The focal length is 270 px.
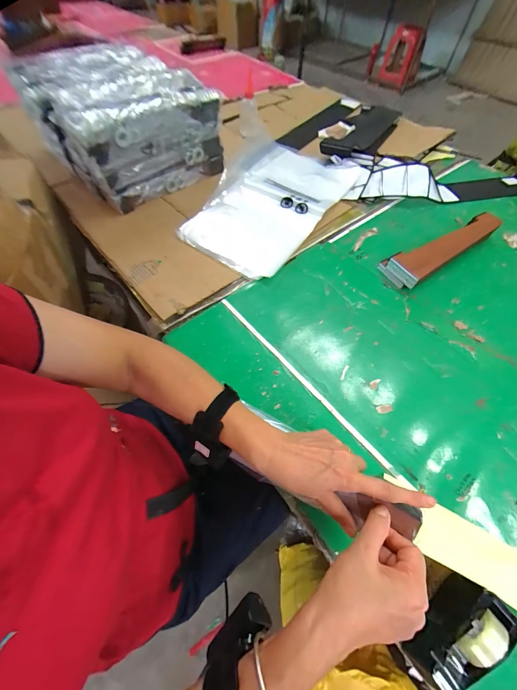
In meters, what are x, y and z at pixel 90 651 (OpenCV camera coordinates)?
(-0.122, 0.221, 0.184)

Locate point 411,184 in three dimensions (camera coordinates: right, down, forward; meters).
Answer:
(0.417, -0.438, 0.752)

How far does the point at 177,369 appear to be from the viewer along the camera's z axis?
0.33 metres

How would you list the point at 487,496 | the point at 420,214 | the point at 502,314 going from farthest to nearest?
1. the point at 420,214
2. the point at 502,314
3. the point at 487,496

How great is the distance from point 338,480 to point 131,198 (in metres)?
0.78

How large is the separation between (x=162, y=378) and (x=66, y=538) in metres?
0.17

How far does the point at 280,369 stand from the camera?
1.635 ft

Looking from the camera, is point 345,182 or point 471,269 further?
point 345,182

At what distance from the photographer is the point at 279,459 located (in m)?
0.30

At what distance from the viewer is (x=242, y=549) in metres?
0.43

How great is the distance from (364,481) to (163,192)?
2.759 feet

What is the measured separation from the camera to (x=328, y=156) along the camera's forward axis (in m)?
0.85

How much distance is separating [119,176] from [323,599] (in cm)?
84.2

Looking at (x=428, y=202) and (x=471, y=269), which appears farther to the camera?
(x=428, y=202)

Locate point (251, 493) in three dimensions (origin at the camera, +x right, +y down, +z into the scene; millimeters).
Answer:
(-13, 272, 476)

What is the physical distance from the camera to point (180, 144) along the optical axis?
721 mm

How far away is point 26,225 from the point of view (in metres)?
0.53

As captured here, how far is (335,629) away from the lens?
8.34 inches

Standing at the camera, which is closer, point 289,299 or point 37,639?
point 37,639

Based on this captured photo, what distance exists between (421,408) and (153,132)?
825mm

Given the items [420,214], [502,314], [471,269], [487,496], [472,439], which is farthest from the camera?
[420,214]

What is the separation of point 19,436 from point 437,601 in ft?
1.62

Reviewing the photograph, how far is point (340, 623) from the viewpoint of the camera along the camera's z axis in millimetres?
213
